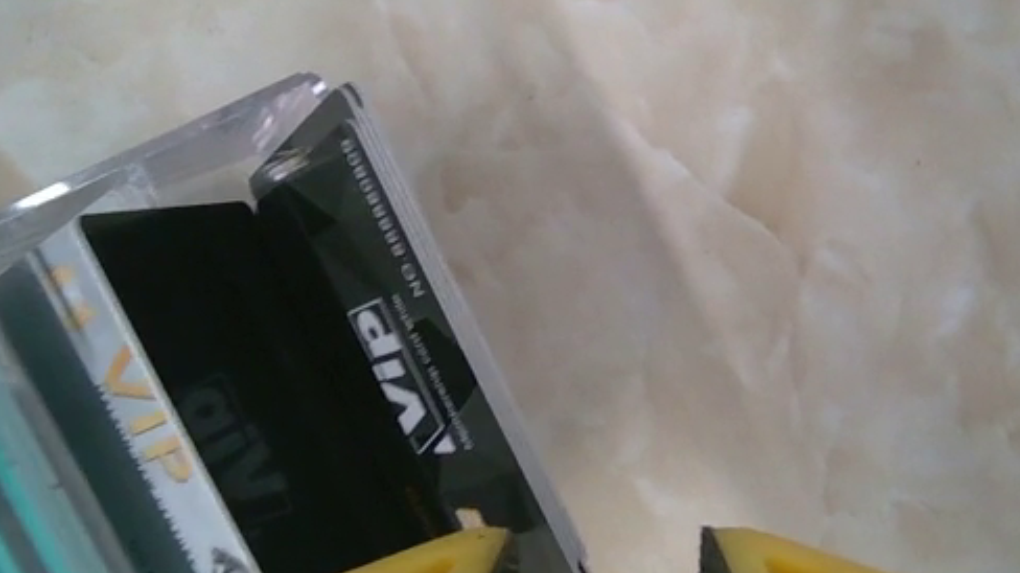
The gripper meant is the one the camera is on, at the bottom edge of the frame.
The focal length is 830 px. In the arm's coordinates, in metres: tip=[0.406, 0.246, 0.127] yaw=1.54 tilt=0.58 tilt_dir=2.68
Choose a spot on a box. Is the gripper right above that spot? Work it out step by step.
Box: at (314, 113)
Spot straight below the gripper: (534, 487)
Gap right in the image ≈ -0.037 m
Gap up in the image ≈ 0.063 m
Image right, in the arm's axes = (cos(yaw), sin(yaw)) = (cos(1.54), sin(1.54)) = (0.031, 1.000)
Image up, in the arm's axes = (-sin(yaw), cos(yaw)) = (-1.000, 0.031)
Move = gap right * image right + gap up * image up = -0.037 * (0.031, 1.000) + 0.063 * (-1.000, 0.031) = (-0.064, -0.035) m
Goal = tip + move = (0.406, 0.246) + (-0.064, -0.035) = (0.342, 0.211) m
Length of the move = sqrt((-0.064)^2 + (-0.035)^2) = 0.073 m
Lined up (within 0.02 m)? 0.073 >= 0.02, so no
